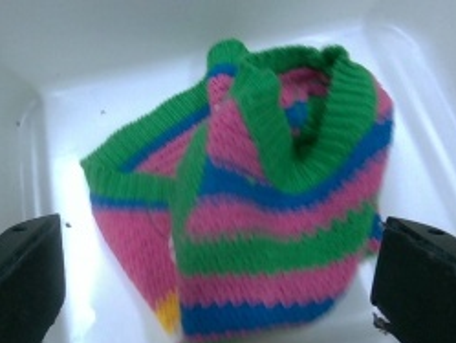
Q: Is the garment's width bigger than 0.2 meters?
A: no
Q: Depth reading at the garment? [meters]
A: around 0.155 meters
